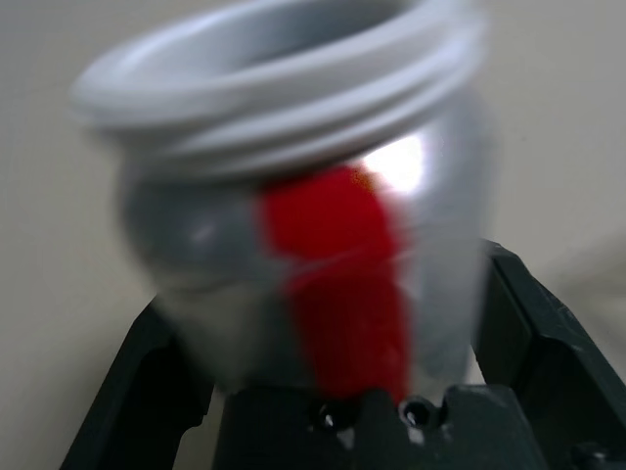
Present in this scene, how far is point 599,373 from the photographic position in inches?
2.68

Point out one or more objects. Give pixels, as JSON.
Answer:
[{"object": "silver-grey bottle", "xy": [293, 147]}]

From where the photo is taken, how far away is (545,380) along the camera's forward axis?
0.077 metres

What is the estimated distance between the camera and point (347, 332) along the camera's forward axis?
67 mm

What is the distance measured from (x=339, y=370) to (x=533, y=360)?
0.041 meters

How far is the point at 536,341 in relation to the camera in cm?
7.6

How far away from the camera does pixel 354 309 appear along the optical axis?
0.067 m

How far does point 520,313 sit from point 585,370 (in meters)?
0.016

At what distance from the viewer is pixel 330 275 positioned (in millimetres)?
66

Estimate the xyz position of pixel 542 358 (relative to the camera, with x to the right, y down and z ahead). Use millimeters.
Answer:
(45, 24, 76)

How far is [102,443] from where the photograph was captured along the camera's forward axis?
2.45 inches

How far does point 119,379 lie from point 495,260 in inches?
3.47

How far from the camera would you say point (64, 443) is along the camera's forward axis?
12.9 centimetres

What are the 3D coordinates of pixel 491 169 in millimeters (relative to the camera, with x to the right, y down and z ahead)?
(85, -32, 186)
